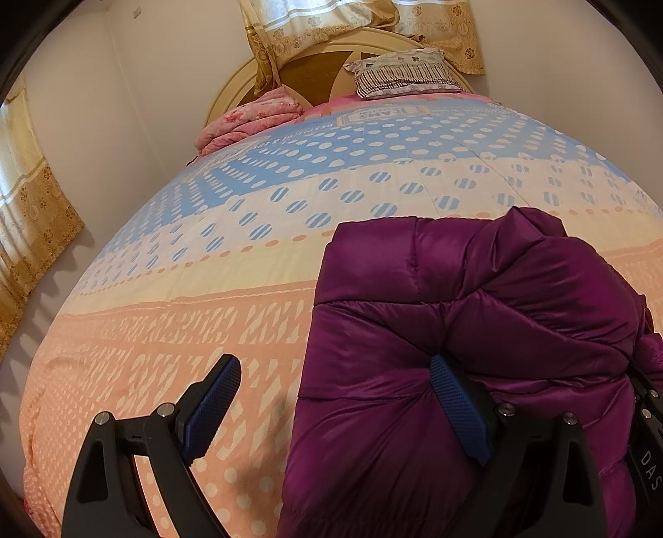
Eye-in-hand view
1. Looking at this photo, what's the depth of the spot at x=241, y=278? Use millimeters. Digits only.
237
2. What's the depth of the spot at x=446, y=301 in this frame? Use millimeters. Digits only.
94
3. What's the camera depth reading for the spot at x=293, y=483? Use millimeters. Digits only.
77
4. Camera distance of the spot at x=327, y=160? Use millimeters. Digits only.
427
5. Which is the closer of the two, the spot at x=154, y=257 or the spot at x=379, y=410?
spot at x=379, y=410
6. What's the spatial distance between the spot at x=293, y=483 and the spot at x=446, y=301? Use millimeters. Digits only.
95
7. Is the gap between the camera and the spot at x=540, y=234 smaller than 100 mm? (Y/N)
Y
